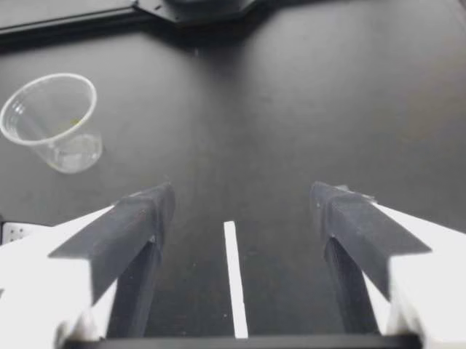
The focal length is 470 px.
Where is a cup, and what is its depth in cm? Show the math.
Position in the image: (46, 116)
Opposite edges: (44, 76), (54, 169)
Span in the image = √((54 − 44)² + (169 − 76)²) = 94 px
True span ≈ 9.2 cm
Depth = focal length × true span ÷ span in the image = 470 × 9.2 ÷ 94 = 46.0 cm
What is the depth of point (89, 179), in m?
0.460
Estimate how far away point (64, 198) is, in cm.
45.0
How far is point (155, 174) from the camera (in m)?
0.455
